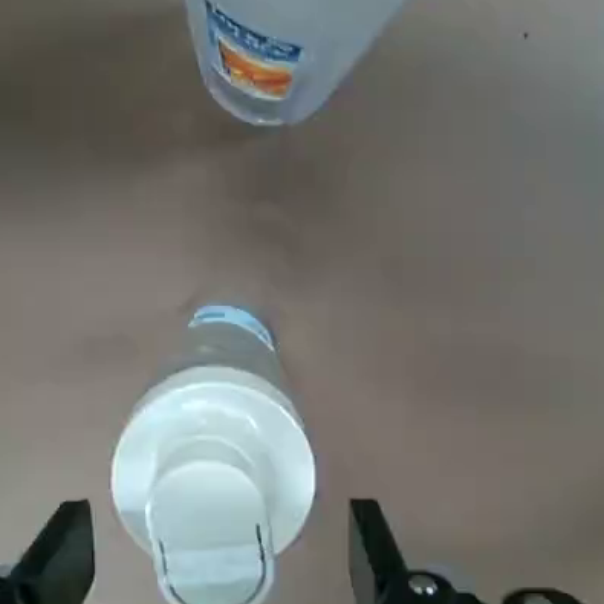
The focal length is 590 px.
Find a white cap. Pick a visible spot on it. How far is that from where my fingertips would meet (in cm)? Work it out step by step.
Where the fingertips would meet: pixel (225, 515), depth ≈ 15.6 cm
White cap: pixel (213, 462), depth ≈ 13.9 cm
Forward = object depth − fingertip depth = 13.9 − 15.6 = -1.7 cm
Right of the fingertips ≈ -0.2 cm
Down from the fingertips ≈ -1.8 cm
Distance = √(forward² + right² + down²) = √((-1.7)² + (-0.2)² + (-1.8)²) = 2.5 cm
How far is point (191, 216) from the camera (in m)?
0.38
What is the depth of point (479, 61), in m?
0.38
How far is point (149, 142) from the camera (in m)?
0.38
